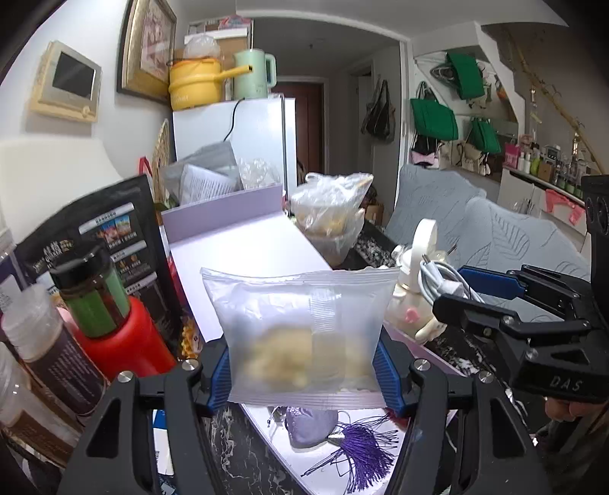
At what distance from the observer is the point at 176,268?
311 mm

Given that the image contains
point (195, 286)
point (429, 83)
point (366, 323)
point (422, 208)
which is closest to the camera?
point (366, 323)

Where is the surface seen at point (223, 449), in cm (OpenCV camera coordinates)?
(-9.5, 22.8, 19.6)

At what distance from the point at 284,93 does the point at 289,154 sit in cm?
302.7

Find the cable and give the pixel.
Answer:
(442, 278)

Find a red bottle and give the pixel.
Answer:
(114, 335)

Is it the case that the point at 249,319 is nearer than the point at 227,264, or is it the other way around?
the point at 249,319

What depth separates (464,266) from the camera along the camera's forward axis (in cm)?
15.0

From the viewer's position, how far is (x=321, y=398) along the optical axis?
3.57 inches

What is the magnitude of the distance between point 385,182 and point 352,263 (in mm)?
1898

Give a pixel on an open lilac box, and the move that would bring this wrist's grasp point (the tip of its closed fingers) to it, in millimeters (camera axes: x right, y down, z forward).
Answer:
(244,248), offset (-94, -50, 234)

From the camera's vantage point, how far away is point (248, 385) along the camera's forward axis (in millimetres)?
84

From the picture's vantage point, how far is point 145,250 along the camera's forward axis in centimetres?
26.5

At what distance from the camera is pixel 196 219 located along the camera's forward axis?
346 millimetres

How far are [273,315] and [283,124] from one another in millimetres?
952

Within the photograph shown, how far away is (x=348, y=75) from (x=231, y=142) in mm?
2679

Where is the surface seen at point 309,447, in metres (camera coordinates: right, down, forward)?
(0.007, 0.218, 0.204)

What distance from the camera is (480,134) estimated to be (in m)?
1.513

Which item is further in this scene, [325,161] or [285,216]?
[325,161]

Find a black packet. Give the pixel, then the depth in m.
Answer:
(103, 229), 0.216 m

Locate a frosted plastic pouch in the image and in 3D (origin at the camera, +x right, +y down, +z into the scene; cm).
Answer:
[301, 331], at (-0.1, 2.8, 8.4)

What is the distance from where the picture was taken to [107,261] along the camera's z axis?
0.159 meters
